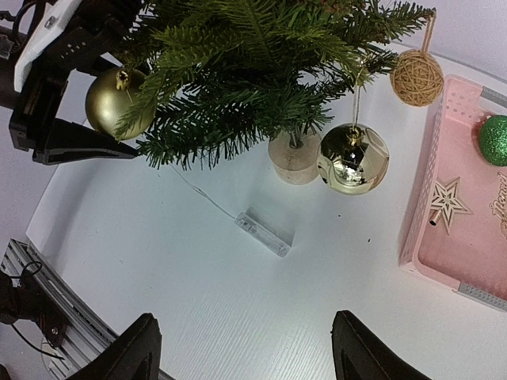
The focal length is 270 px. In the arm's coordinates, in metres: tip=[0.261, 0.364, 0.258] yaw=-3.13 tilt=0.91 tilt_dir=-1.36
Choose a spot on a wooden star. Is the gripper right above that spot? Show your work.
Wooden star: at (446, 202)
Where the gripper would land: (299, 310)
Offset right in the picture: about 0.223 m
Offset up in the picture: about 0.116 m
Picture right, in the arm's axes = (cos(yaw), sin(yaw)) = (cos(-3.13), sin(-3.13)) = (-1.000, -0.012)
Picture up, in the arm's axes = (-sin(yaw), cos(yaw)) = (0.012, -1.000)
Move = offset right * picture right + offset up * picture up = 0.223 * (-1.000, -0.012) + 0.116 * (0.012, -1.000) = (-0.222, -0.119) m
New position = tip + move = (0.261, 0.364) + (-0.222, -0.119) = (0.039, 0.245) m
Distance to move = sqrt((-0.222)^2 + (-0.119)^2) = 0.252 m
Lined up (within 0.02 m)? 0.252 >= 0.02, so no
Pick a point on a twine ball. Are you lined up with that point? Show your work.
Twine ball: at (416, 77)
Where the gripper would land: (299, 310)
Offset right in the picture: about 0.139 m
Offset up in the picture: about 0.176 m
Picture right, in the arm's axes = (cos(yaw), sin(yaw)) = (cos(-3.13), sin(-3.13)) = (-1.000, -0.012)
Picture up, in the arm's axes = (-sin(yaw), cos(yaw)) = (0.012, -1.000)
Move = offset right * picture right + offset up * picture up = 0.139 * (-1.000, -0.012) + 0.176 * (0.012, -1.000) = (-0.137, -0.178) m
New position = tip + move = (0.261, 0.364) + (-0.137, -0.178) = (0.124, 0.186) m
Distance to move = sqrt((-0.137)^2 + (-0.178)^2) = 0.225 m
Lined up (within 0.02 m)? 0.225 >= 0.02, so no
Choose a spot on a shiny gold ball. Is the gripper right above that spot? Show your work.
Shiny gold ball: at (352, 158)
Where the gripper would land: (299, 310)
Offset right in the picture: about 0.061 m
Offset up in the picture: about 0.102 m
Picture right, in the arm's axes = (cos(yaw), sin(yaw)) = (cos(-3.13), sin(-3.13)) = (-1.000, -0.012)
Picture up, in the arm's axes = (-sin(yaw), cos(yaw)) = (0.012, -1.000)
Move = offset right * picture right + offset up * picture up = 0.061 * (-1.000, -0.012) + 0.102 * (0.012, -1.000) = (-0.060, -0.103) m
New position = tip + move = (0.261, 0.364) + (-0.060, -0.103) = (0.201, 0.261) m
Distance to move = sqrt((-0.060)^2 + (-0.103)^2) = 0.119 m
Lined up (within 0.02 m)? 0.119 >= 0.02, so no
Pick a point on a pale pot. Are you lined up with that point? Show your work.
Pale pot: at (293, 158)
Where the gripper would land: (299, 310)
Offset right in the picture: about 0.011 m (as if seen from straight overhead; perspective puts the point's pixel left of the landing spot)
Offset up in the picture: about 0.191 m
Picture right, in the arm's axes = (cos(yaw), sin(yaw)) = (cos(-3.13), sin(-3.13)) = (-1.000, -0.012)
Picture up, in the arm's axes = (-sin(yaw), cos(yaw)) = (0.012, -1.000)
Move = offset right * picture right + offset up * picture up = 0.011 * (-1.000, -0.012) + 0.191 * (0.012, -1.000) = (-0.009, -0.191) m
New position = tip + move = (0.261, 0.364) + (-0.009, -0.191) = (0.252, 0.173) m
Distance to move = sqrt((-0.009)^2 + (-0.191)^2) = 0.191 m
Lined up (within 0.02 m)? 0.191 >= 0.02, so no
